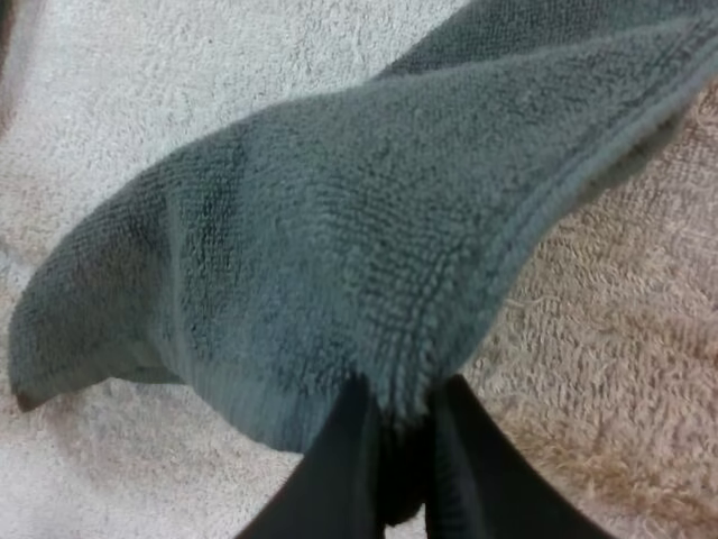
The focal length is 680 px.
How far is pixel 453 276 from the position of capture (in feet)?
0.39

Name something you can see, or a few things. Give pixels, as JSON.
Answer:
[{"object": "towel", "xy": [337, 225]}]

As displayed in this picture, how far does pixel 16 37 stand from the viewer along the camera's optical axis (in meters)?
0.35

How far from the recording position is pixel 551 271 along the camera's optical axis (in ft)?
0.80

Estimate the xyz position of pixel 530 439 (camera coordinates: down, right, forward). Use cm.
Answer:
(5.8, 5.9, 24.8)

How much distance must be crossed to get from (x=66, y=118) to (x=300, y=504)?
314 mm

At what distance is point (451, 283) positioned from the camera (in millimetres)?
117

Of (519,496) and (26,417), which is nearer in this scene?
(519,496)

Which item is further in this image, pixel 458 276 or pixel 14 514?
pixel 14 514

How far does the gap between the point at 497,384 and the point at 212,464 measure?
0.448ft

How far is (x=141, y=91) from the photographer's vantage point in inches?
12.59

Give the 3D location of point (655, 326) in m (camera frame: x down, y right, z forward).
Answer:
(0.015, 0.097, 0.230)

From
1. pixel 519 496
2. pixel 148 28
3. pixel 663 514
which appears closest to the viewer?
pixel 519 496

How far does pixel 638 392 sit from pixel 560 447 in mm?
34

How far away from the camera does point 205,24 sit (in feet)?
1.01

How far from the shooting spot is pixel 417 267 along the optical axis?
0.394 feet

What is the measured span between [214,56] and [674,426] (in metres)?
0.24

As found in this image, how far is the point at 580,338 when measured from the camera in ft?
0.79
